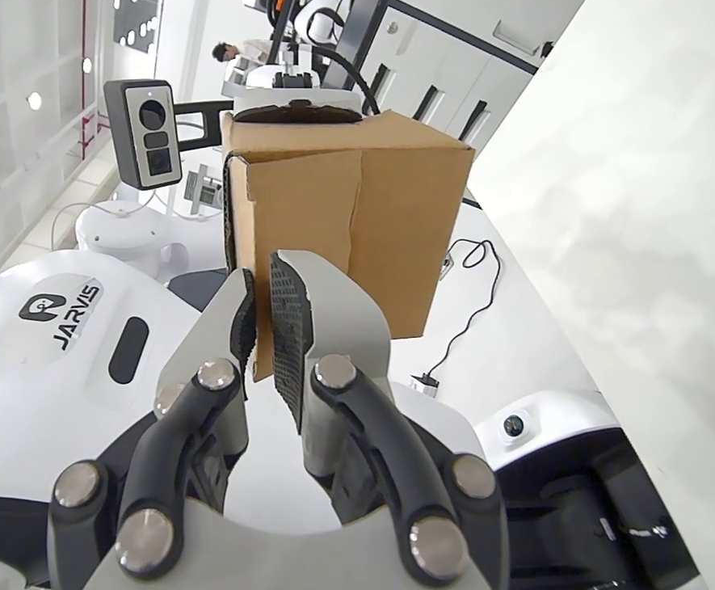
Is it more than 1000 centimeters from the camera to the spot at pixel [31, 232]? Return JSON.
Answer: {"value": false}
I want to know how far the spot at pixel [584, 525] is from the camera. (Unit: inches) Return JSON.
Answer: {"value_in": 33.0}
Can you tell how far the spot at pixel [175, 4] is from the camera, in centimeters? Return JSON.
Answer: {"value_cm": 522.5}
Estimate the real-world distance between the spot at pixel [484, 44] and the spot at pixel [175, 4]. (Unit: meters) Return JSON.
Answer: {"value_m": 6.510}
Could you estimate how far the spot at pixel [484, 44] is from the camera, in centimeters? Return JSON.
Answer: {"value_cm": 90.5}
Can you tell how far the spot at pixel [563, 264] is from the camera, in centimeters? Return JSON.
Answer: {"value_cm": 53.0}
